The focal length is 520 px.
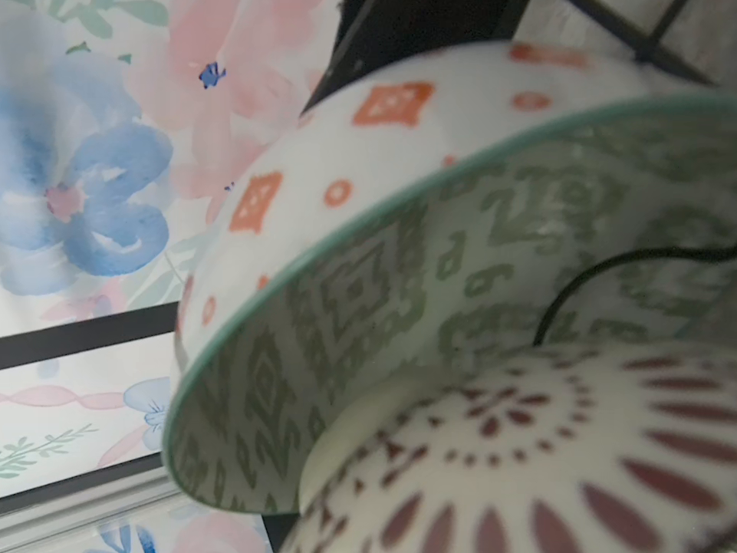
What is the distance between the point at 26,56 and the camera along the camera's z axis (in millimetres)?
200

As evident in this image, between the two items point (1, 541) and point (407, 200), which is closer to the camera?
point (407, 200)

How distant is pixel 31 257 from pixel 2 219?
0.030 metres

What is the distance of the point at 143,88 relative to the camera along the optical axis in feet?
0.767

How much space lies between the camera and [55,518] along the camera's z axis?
47.7 cm

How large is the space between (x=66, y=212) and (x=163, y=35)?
10.4 centimetres

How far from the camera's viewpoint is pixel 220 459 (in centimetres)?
10.8

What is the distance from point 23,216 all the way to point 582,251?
0.258 metres

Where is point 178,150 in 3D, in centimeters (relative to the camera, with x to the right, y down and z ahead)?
(-10.2, -6.2, 26.6)

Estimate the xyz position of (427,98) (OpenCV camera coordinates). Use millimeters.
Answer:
(7, -21, 71)

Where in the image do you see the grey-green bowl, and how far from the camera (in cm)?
(485, 283), 15.5 cm

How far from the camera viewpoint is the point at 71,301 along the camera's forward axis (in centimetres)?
30.3

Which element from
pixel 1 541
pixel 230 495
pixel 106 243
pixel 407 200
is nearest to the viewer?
pixel 407 200

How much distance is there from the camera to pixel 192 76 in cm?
24.2

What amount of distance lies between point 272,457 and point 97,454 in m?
0.430

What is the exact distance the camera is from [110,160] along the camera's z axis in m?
0.250

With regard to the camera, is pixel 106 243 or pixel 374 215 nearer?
pixel 374 215

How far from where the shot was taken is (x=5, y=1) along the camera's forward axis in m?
0.184
